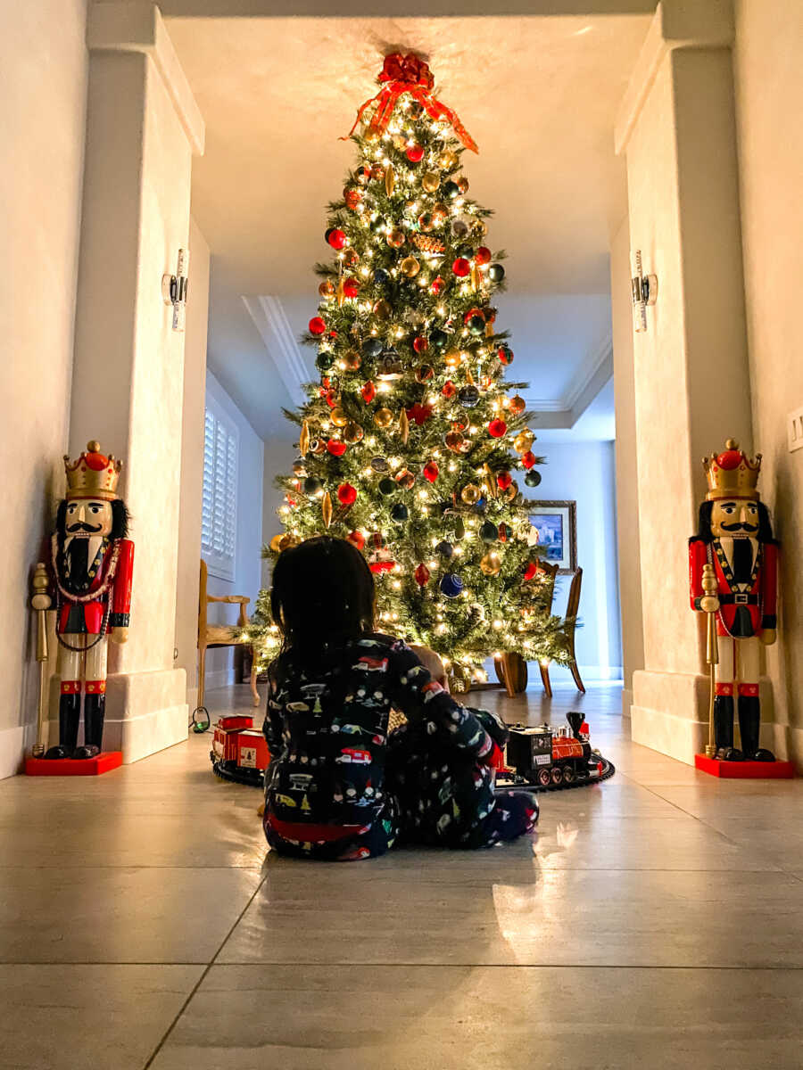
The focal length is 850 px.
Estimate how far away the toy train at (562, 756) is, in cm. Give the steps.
Edge pixels: (496, 781), (607, 759)
True size ≈ 33.4 cm
Size in the image = √((607 − 496)² + (781 − 759)²) = 113 px
Depth = focal length × true size ÷ size in the image = 850 × 33.4 ÷ 113 = 251.2 cm
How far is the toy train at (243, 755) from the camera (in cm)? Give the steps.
Edge pixels: (240, 714), (240, 784)
True size ≈ 21.7 cm
Size in the image = 784 − 714 = 70 px
Depth = focal length × true size ÷ size in the image = 850 × 21.7 ÷ 70 = 263.5 cm
